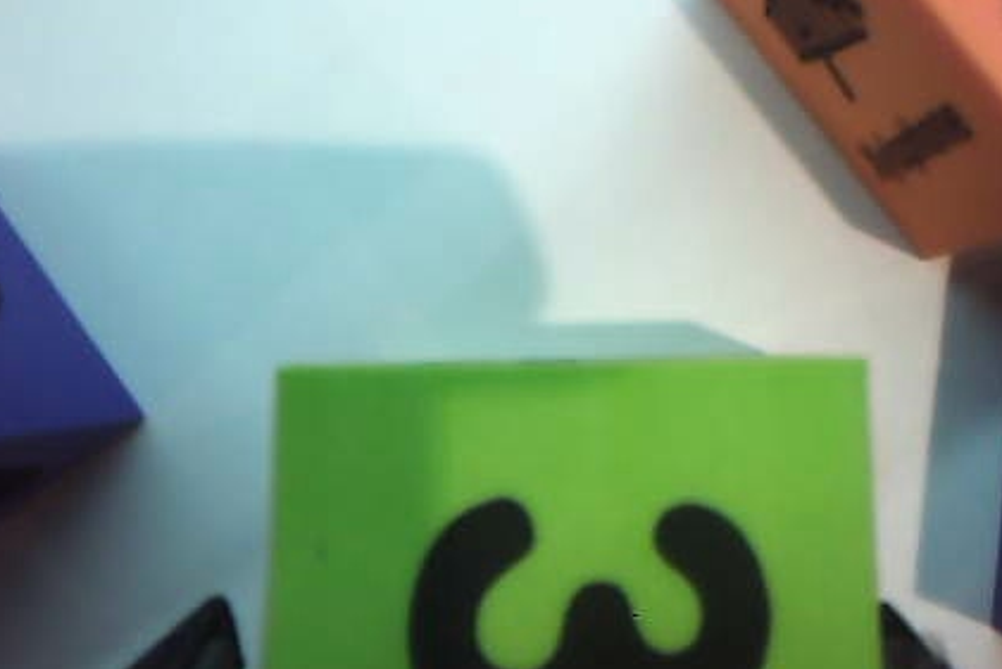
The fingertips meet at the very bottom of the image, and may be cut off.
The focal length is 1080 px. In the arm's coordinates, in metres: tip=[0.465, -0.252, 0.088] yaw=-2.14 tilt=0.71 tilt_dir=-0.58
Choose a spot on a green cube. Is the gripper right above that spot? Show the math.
Green cube: at (598, 570)
Going straight down, the gripper lands at: (547, 642)
Gap right in the image ≈ 0.005 m
Gap up in the image ≈ 0.008 m
Image right, in the arm's axes = (cos(yaw), sin(yaw)) = (cos(-2.14), sin(-2.14)) = (-0.539, -0.842)
Image up, in the arm's axes = (-sin(yaw), cos(yaw)) = (0.842, -0.539)
Move = gap right * image right + gap up * image up = 0.005 * (-0.539, -0.842) + 0.008 * (0.842, -0.539) = (0.004, -0.009) m
Goal = tip + move = (0.465, -0.252) + (0.004, -0.009) = (0.469, -0.261) m
Distance to move = sqrt(0.004^2 + (-0.009)^2) = 0.010 m
Lined up (within 0.02 m)? 0.010 < 0.02, so yes
